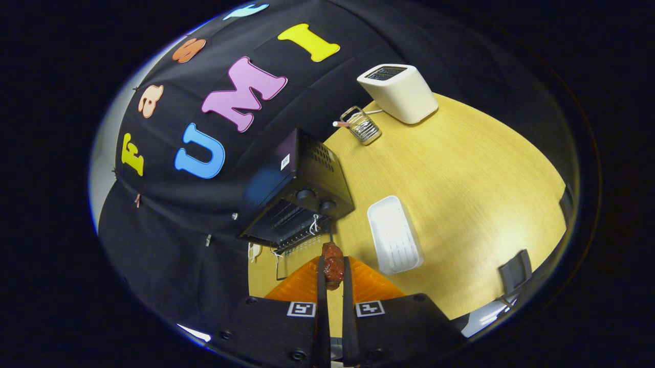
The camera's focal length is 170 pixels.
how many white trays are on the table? there's one white tray.
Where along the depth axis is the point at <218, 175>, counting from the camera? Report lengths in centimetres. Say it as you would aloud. Eighty centimetres.
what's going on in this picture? a gripper with orange fingers holds a reddish-brown item over a light wooden table with a black oven, a white tray and a white appliance, next to a black cloth with colorful letters.
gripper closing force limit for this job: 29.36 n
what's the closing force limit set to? 29.36 n
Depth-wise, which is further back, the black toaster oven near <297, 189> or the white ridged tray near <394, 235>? The black toaster oven.
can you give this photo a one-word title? gripper
